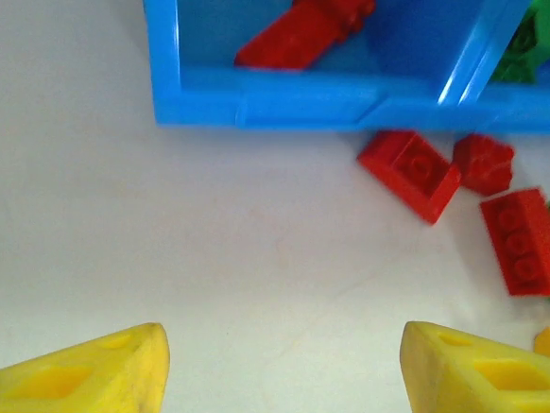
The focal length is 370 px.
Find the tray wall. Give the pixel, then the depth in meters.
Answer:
(287, 105), 0.181 meters

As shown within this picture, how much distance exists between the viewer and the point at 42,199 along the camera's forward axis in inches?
7.33

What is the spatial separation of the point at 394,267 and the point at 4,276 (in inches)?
8.08

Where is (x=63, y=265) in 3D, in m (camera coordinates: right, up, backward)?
(-0.103, -0.029, -0.181)

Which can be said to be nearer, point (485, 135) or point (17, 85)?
point (17, 85)

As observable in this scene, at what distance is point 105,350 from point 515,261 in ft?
0.79

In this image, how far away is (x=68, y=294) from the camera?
179mm

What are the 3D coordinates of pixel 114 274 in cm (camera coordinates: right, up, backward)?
(-8.0, -3.4, -18.6)

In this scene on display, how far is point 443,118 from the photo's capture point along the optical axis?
21.0cm

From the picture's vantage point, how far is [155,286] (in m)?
0.19

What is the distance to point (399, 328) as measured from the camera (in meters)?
0.21

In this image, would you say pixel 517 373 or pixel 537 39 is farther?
pixel 537 39

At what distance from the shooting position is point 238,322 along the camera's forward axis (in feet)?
0.64

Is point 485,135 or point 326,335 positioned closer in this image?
point 326,335

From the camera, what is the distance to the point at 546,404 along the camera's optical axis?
2.24 inches

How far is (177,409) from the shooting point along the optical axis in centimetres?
17.8

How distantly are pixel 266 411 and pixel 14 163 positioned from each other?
17.9 centimetres

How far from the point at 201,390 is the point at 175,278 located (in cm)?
5.7
